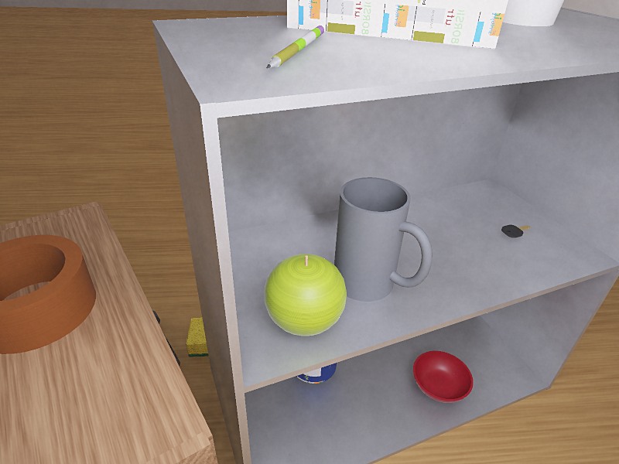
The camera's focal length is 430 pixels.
A string stretched from the mug at (375, 238) to the bowl at (442, 377) would measure 36.8 cm.
Seen from the camera, the bowl at (442, 377) lies at a depth of 66.1 cm.
The vector from the point at (207, 413) to the key at (514, 230) has a length of 49.1 cm.
When the pen at (295, 47) and the key at (514, 230) are compared by distance to the camera, the closer is the pen.
The nearer to the camera, of the point at (236, 139) and the mug at (375, 238), is the mug at (375, 238).
Checking the point at (526, 243) against the point at (617, 290), the one with less depth is the point at (526, 243).
Checking the point at (207, 413) against the point at (246, 28), the one with less depth is the point at (246, 28).
The camera sees the point at (171, 409) at a depth of 32.5 cm.
